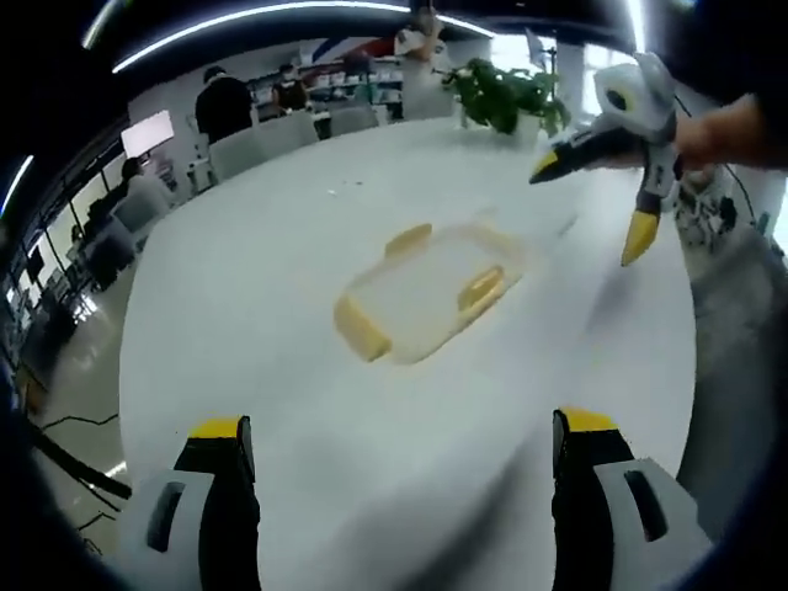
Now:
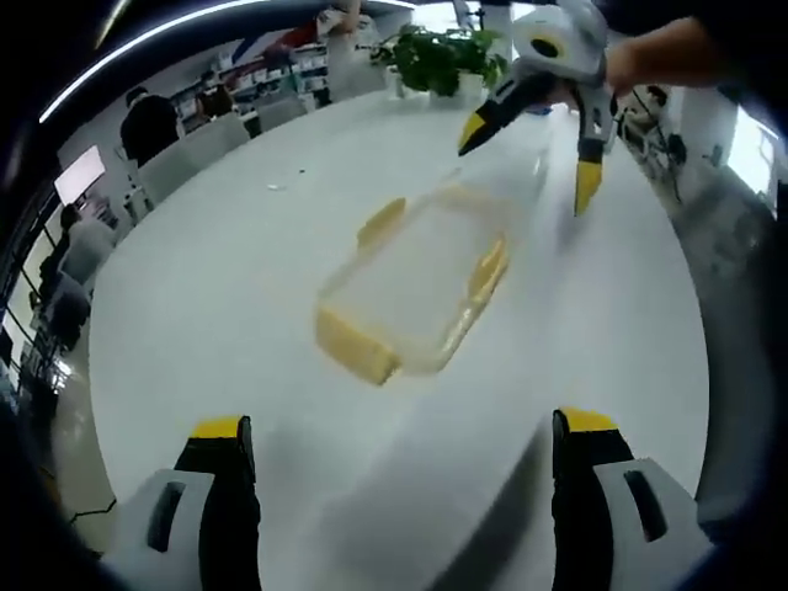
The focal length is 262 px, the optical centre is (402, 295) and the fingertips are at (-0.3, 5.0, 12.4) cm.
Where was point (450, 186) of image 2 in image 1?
[480, 220]
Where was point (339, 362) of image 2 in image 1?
[345, 340]
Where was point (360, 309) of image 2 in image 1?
[374, 305]
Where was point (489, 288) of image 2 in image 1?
[478, 309]
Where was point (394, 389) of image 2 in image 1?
[380, 368]
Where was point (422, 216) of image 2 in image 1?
[446, 241]
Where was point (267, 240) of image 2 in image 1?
[316, 236]
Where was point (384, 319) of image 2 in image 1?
[390, 315]
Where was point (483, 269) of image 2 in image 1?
[473, 291]
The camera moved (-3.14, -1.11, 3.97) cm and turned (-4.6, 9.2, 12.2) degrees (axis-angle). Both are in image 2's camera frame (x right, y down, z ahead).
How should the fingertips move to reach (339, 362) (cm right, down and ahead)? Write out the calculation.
In image 1: (345, 340)
Lens distortion: too large to triangulate
Depth by eye: about 16.5 cm
Right of the camera: about -4.2 cm
Down from the camera: about 4.4 cm
From the fingertips = (right, down, depth) - fingertips = (-4.2, 4.4, 16.5) - (-0.3, 5.0, 12.4) = (-3.9, -0.6, 4.1) cm
Between the fingers? no
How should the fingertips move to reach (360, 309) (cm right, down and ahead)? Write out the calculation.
In image 1: (374, 305)
Lens distortion: small
With the camera's turn undone = (374, 305) rotated by (4.6, -9.2, -12.2) degrees = (331, 294)
Shift in x = 331 - 360 = -29 px
Pixels from centre = 331 - 402 = -71 px
Depth = (focal length * move right - pixels from centre * move ahead) / shift = (262 * (-3.14) - (-71) * 3.97) / (-29) = (-822.68 - (-281.87)) / (-29) = -540.81 / (-29) = 18.6 cm
Right of the camera = (x - centre x) * depth / focal length = (360 - 402) * 18.6 / 262 = -3.0 cm
Down from the camera = (y - centre y) * depth / focal length = (309 - 295) * 18.6 / 262 = 1.0 cm
From the fingertips = (right, down, depth) - fingertips = (-3.0, 1.0, 18.6) - (-0.3, 5.0, 12.4) = (-2.7, -4.0, 6.2) cm
Between the fingers? no
